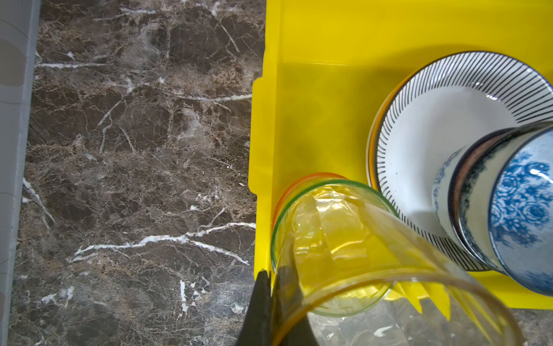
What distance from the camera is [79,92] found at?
0.257 metres

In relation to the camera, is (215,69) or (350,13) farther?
(215,69)

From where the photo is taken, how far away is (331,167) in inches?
9.76

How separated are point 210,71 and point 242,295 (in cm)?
27.8

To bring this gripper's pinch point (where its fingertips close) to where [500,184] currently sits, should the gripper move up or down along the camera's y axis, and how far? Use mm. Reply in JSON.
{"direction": "up", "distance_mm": 44}

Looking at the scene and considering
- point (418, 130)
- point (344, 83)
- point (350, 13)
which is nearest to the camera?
point (350, 13)

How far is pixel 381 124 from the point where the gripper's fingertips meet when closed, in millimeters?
168

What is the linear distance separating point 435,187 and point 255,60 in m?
0.247

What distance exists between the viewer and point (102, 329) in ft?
0.831

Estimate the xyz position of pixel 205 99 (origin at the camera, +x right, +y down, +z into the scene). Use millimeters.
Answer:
(-91, -91, 256)

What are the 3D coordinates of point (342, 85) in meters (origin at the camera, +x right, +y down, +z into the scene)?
(0.087, -0.105, 0.248)

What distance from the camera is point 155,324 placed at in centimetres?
25.3

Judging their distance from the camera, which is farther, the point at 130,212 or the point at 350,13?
the point at 130,212

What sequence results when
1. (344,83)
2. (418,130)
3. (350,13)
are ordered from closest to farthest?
(350,13)
(418,130)
(344,83)

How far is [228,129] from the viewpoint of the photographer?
256 millimetres

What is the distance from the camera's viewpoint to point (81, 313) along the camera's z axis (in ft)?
0.832

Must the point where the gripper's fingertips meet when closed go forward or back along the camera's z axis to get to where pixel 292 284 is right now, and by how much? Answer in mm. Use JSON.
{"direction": "back", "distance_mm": 20}

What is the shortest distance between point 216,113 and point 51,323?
33.6cm

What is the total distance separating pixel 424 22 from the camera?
7.01 inches

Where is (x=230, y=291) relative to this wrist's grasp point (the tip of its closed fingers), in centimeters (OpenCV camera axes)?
(-5.6, 9.4, 16.0)

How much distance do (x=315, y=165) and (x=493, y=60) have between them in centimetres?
19.8

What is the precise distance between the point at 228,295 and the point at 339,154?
22.3 centimetres

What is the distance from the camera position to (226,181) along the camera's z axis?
0.255m

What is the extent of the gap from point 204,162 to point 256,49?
0.509ft

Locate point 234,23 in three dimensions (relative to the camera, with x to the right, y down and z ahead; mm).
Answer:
(-53, -186, 257)

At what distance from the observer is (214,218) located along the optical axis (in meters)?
0.255

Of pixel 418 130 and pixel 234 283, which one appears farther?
pixel 234 283
